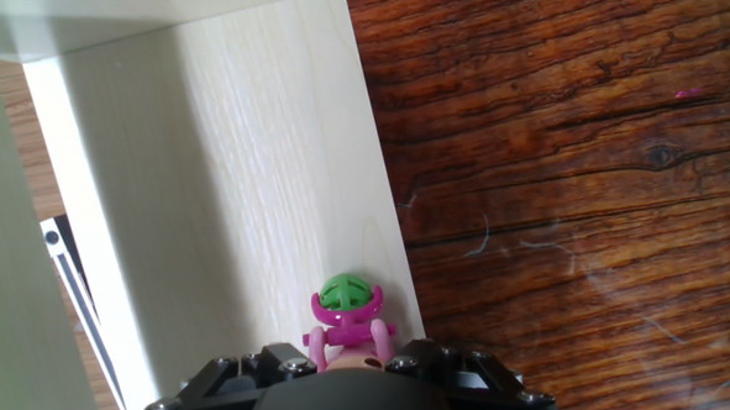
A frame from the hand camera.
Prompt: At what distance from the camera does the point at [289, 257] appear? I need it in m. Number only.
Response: 0.298

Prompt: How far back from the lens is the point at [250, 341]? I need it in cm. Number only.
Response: 30.4

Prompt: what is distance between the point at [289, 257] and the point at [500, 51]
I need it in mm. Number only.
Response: 345

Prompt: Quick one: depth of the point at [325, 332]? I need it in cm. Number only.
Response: 26.5

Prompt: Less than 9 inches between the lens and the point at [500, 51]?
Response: no

